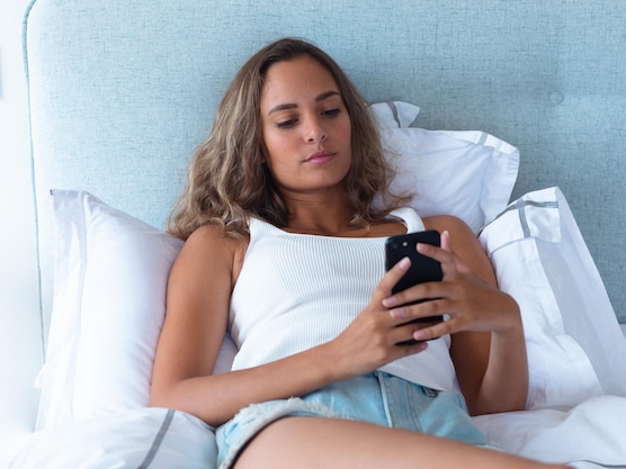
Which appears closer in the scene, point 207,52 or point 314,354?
point 314,354

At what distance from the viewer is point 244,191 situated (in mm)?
1581

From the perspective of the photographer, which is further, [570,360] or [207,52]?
[207,52]

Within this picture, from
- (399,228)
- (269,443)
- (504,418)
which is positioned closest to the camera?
(269,443)

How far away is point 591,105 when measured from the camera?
71.1 inches

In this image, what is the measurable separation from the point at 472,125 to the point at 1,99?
3.34 ft

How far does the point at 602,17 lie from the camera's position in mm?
1782

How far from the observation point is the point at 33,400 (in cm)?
187

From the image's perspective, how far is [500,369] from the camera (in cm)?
134

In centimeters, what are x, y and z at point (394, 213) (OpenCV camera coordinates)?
(15, -4, 161)

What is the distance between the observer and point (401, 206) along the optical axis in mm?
1659

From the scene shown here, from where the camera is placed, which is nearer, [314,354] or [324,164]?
[314,354]

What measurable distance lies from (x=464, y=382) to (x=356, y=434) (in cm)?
46

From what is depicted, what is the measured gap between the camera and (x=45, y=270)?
172 centimetres

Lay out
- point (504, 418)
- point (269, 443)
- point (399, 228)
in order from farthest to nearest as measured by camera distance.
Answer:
point (399, 228)
point (504, 418)
point (269, 443)

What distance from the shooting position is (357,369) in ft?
3.89

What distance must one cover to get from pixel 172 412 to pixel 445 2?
3.26ft

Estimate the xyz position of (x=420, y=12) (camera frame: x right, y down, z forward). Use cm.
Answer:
(21, -44, 177)

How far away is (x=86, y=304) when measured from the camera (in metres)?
1.48

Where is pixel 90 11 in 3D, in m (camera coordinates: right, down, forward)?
(-0.43, -0.43, 1.72)

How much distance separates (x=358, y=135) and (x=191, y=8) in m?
0.42

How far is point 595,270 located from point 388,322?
620 millimetres

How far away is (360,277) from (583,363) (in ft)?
1.28
